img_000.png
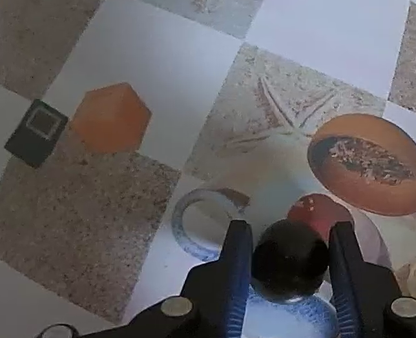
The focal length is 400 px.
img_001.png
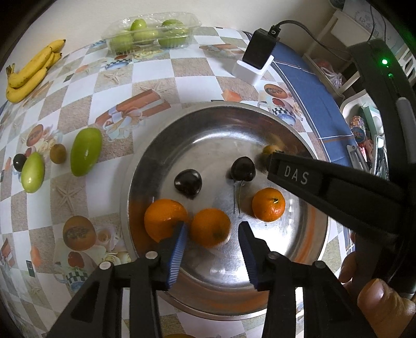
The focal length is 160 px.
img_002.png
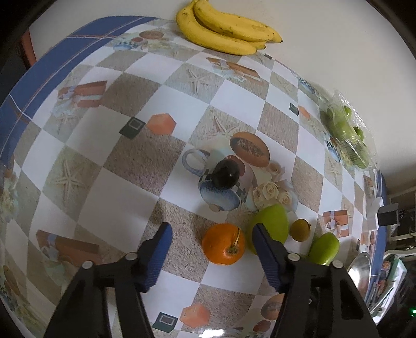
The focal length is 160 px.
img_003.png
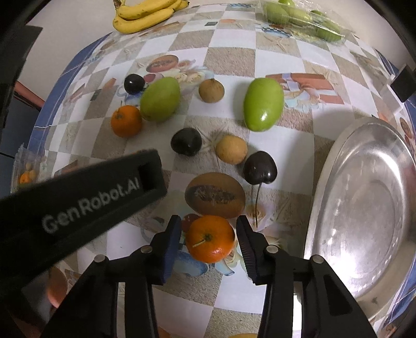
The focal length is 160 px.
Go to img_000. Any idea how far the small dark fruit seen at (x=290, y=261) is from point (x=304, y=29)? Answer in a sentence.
In the real scene, the small dark fruit seen at (x=290, y=261) and point (x=304, y=29) are separated by 10.1cm, point to point.
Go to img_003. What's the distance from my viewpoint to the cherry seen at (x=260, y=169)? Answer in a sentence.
From the look of it, the cherry seen at (x=260, y=169) is 11.4cm from the camera.
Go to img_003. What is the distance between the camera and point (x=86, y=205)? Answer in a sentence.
Point (x=86, y=205) is at a depth of 3.5cm.
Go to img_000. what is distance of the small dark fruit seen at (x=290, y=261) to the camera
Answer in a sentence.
In camera coordinates, the small dark fruit seen at (x=290, y=261) has a depth of 11.6cm.
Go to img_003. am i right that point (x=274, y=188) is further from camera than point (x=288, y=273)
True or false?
true
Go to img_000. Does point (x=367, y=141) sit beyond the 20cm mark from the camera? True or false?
false
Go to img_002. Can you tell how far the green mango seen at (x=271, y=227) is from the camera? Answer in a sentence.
The green mango seen at (x=271, y=227) has a depth from the camera of 12.5cm.
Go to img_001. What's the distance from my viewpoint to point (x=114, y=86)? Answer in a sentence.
The distance from the camera to point (x=114, y=86) is 17.5cm.
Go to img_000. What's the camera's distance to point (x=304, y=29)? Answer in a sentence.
From the look of it, point (x=304, y=29) is 16.0cm from the camera.
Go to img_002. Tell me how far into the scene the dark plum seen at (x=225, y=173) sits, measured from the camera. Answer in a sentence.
The range from the camera to the dark plum seen at (x=225, y=173) is 13.6cm.
